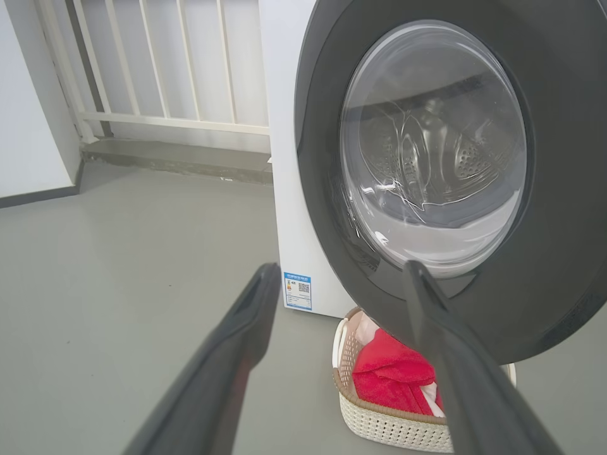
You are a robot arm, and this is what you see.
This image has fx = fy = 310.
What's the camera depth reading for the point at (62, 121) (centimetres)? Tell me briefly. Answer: In this image, the depth of the point at (62, 121) is roughly 168.1 centimetres.
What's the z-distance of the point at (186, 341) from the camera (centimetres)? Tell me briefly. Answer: The estimated depth of the point at (186, 341) from the camera is 77.0 centimetres.
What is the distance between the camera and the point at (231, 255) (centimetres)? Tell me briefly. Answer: The point at (231, 255) appears at a camera distance of 108.5 centimetres.
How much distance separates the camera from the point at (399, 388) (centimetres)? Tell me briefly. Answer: The estimated depth of the point at (399, 388) from the camera is 52.3 centimetres.
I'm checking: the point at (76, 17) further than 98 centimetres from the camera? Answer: yep
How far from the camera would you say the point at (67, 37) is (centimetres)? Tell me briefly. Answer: Relative to the camera, the point at (67, 37) sits at a depth of 174.6 centimetres.
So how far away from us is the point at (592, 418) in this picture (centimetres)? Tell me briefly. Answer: Relative to the camera, the point at (592, 418) sits at a depth of 52.0 centimetres.
